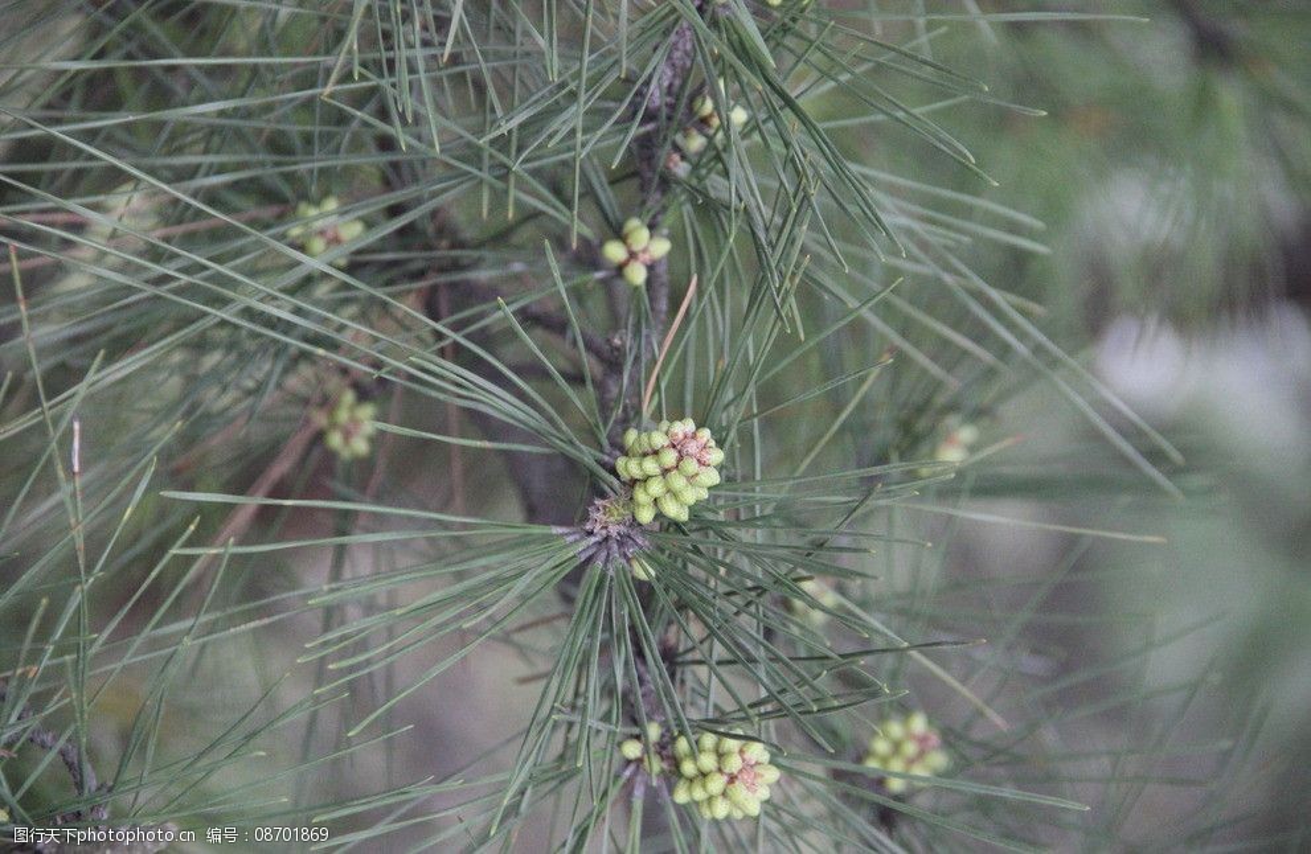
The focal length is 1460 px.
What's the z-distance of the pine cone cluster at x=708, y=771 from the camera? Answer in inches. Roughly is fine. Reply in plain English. 15 inches, roughly.
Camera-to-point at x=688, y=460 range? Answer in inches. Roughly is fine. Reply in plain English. About 13 inches.
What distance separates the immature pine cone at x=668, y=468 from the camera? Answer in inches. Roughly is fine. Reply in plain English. 14 inches.
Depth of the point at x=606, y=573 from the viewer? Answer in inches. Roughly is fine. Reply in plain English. I'd say 14 inches.
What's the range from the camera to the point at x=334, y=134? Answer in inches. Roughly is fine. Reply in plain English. It's roughly 19 inches from the lens.
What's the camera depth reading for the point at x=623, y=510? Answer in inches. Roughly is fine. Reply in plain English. 14 inches, roughly.
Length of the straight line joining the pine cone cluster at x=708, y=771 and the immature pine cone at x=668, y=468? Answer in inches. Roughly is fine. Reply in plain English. The distance is about 3 inches.
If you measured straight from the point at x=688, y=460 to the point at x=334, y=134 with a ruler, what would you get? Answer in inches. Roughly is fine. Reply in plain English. My estimate is 8 inches.
